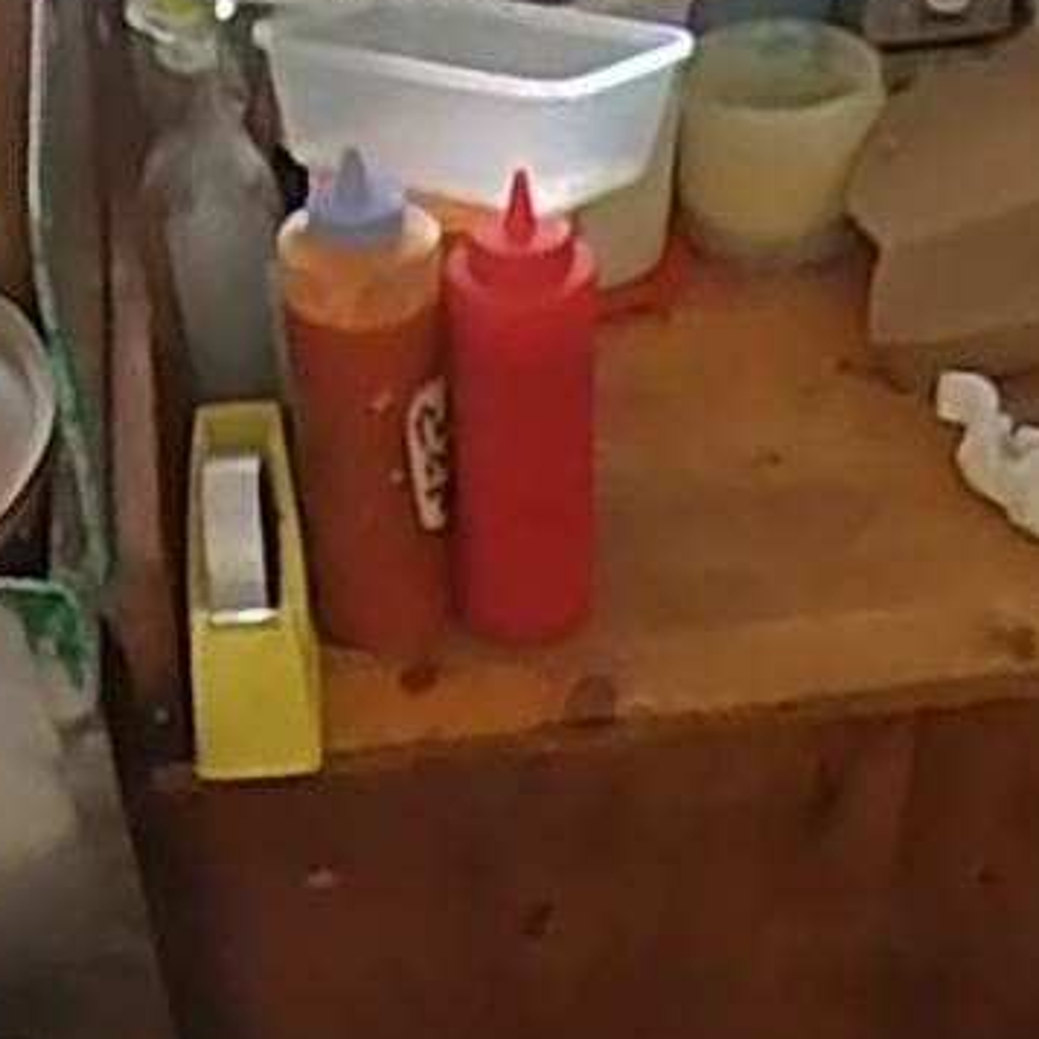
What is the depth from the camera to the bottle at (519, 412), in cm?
95.4
